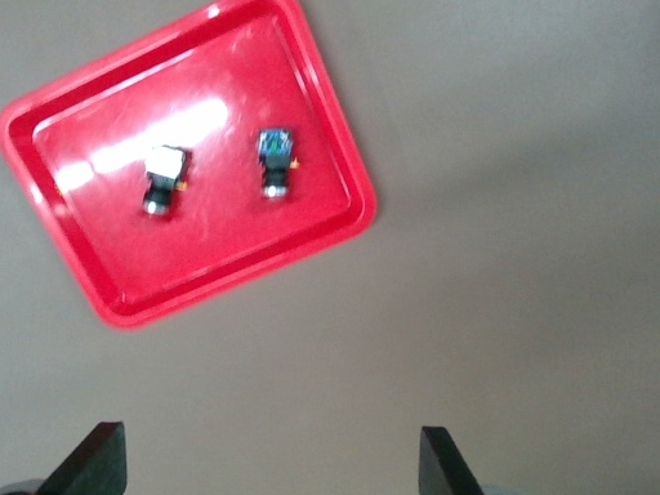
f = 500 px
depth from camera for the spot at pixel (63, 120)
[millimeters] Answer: 517 mm
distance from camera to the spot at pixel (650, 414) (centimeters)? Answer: 64.3 cm
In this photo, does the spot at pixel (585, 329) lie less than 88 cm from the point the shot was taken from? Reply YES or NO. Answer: YES
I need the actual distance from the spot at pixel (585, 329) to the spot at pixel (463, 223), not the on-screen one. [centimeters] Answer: 20.5 cm
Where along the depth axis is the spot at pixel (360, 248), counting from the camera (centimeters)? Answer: 57.0 cm
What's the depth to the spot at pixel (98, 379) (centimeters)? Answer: 58.9 cm
